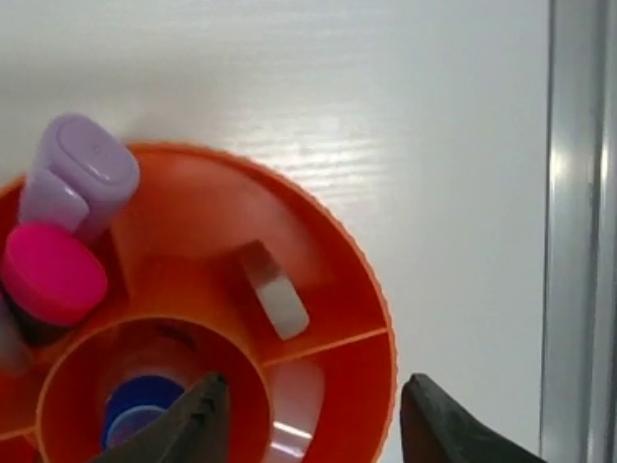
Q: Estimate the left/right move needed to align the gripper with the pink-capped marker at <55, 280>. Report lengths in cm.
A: I'd say 6.3 cm to the left.
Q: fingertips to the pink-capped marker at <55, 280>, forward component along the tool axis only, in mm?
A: 23 mm.
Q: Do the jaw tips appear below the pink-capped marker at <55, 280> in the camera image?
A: Yes.
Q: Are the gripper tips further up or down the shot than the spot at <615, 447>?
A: In the shot, the gripper tips appear further up.
